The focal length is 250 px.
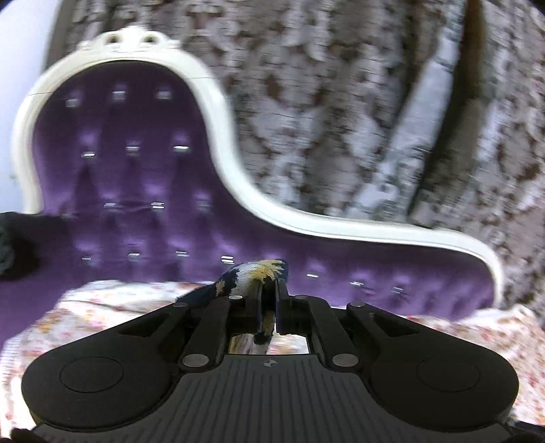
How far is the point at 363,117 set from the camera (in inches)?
16.05

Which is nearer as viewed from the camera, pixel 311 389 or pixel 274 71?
pixel 311 389

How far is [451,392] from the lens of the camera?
40 mm

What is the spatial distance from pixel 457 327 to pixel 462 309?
0.155ft

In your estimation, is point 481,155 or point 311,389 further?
point 481,155

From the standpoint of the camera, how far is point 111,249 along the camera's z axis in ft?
1.457

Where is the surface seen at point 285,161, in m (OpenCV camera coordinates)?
(0.031, -0.129, 0.479)

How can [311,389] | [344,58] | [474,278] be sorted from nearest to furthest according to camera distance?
[311,389], [344,58], [474,278]

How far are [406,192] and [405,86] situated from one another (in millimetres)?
205

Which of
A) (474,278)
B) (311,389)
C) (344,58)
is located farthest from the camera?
(474,278)

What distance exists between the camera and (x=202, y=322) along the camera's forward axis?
0.081 metres

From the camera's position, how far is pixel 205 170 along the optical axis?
1.556 feet

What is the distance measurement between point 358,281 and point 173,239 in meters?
0.382

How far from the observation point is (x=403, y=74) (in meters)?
0.347

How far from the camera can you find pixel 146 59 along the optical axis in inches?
15.22

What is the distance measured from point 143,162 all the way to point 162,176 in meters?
0.046

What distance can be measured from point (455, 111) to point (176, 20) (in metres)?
0.596

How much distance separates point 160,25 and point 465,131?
665 mm

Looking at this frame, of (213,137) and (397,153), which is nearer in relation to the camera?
(397,153)

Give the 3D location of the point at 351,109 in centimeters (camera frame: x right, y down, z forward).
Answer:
(14.9, -21.4, 41.1)

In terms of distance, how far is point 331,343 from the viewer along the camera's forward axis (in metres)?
0.067

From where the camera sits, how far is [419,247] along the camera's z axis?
18.66 inches

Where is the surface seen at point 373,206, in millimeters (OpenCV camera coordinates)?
(205, -42, 474)
